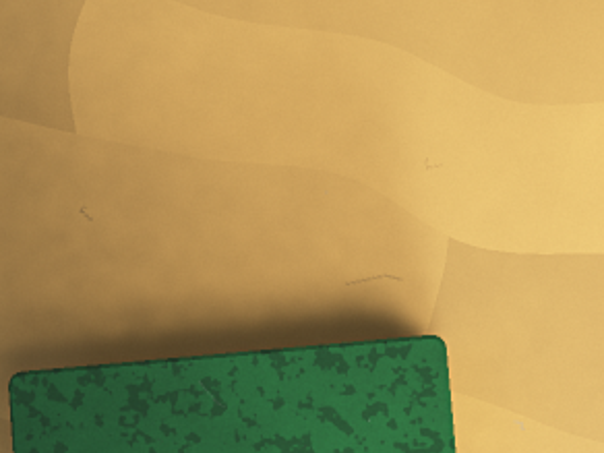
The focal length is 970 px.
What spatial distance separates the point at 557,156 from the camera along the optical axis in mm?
262

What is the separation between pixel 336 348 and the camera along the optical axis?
22.5cm

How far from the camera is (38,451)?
0.23 meters

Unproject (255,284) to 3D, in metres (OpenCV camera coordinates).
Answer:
(-0.013, 0.016, 0.267)

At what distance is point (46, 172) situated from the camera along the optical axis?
0.28 metres

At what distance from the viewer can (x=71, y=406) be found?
0.23m

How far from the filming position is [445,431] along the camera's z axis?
8.61 inches

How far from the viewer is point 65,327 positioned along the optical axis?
272 mm

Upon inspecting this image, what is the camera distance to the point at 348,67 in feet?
0.90

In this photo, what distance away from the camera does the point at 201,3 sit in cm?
28.1
